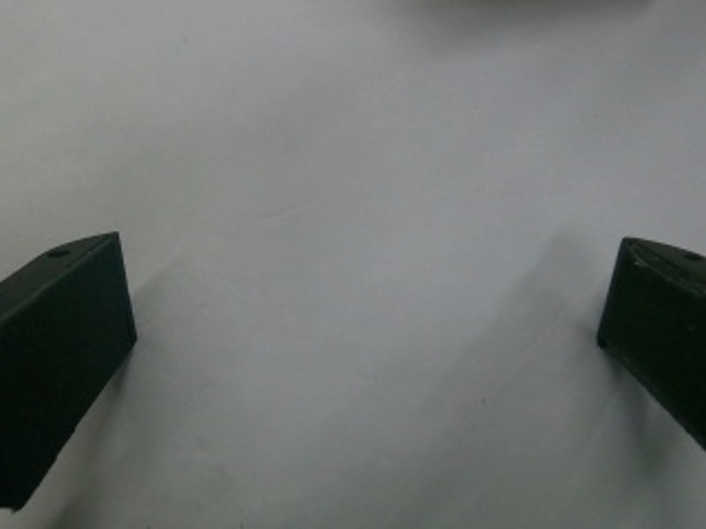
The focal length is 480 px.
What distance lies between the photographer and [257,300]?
0.098m

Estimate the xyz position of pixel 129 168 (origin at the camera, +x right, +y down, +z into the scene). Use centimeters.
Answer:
(-5.2, -2.2, 10.9)

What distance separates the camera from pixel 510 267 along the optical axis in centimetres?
10.4

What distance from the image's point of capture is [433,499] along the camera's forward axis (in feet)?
0.278

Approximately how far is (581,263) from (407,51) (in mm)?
71

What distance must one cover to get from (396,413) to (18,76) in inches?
4.87

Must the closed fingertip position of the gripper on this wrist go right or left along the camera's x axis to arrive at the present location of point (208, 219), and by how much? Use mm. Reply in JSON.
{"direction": "left", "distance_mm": 38}

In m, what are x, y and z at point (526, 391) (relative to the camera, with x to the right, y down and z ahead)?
(0.033, 0.025, 0.094)

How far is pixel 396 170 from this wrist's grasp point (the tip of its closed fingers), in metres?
0.024

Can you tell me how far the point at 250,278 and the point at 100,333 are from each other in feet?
0.109

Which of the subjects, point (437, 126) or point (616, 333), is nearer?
point (616, 333)

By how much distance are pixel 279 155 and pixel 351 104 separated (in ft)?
0.078

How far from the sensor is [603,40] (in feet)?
0.445

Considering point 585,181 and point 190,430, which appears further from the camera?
point 585,181

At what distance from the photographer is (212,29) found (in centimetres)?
12.9

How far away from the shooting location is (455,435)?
0.293ft

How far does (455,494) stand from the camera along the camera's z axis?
0.085 m

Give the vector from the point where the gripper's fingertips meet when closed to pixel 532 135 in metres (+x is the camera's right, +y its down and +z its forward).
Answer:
(0.039, -0.034, 0.008)

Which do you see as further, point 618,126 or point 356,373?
point 618,126

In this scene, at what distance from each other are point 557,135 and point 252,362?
0.300ft

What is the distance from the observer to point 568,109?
0.409ft

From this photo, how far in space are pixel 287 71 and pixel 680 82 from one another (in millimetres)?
105

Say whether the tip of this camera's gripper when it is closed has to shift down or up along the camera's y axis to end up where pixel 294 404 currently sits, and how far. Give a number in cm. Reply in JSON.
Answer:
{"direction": "down", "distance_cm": 2.4}

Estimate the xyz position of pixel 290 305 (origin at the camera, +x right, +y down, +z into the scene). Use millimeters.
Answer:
(-13, 8, 98)

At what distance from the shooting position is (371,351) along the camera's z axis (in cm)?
9.5
